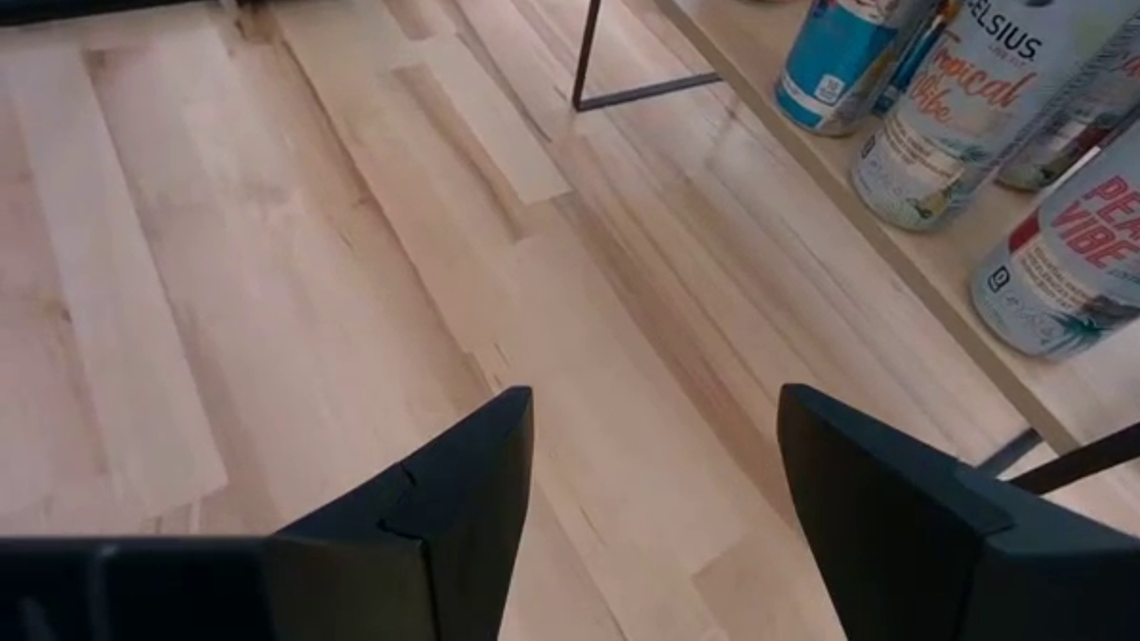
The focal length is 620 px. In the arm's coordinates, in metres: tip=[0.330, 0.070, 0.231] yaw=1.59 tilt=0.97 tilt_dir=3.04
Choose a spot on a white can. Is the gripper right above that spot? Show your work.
White can: at (1112, 248)
Going straight down, the gripper lands at: (545, 613)
Offset right in the picture ≈ 0.184 m
Offset up in the picture ≈ 0.096 m
Picture right, in the arm's axes = (cos(yaw), sin(yaw)) = (cos(1.59), sin(1.59)) = (-0.019, 1.000)
Picture up, in the arm's axes = (-sin(yaw), cos(yaw)) = (-1.000, -0.019)
Move = offset right × picture right + offset up × picture up = 0.184 × (-0.019, 1.000) + 0.096 × (-1.000, -0.019) = (-0.099, 0.182) m
Goal = tip + move = (0.330, 0.070) + (-0.099, 0.182) = (0.231, 0.252) m
Length of the move = √((-0.099)² + 0.182²) = 0.207 m
Lined up (within 0.02 m)? 0.207 ≥ 0.02, so no
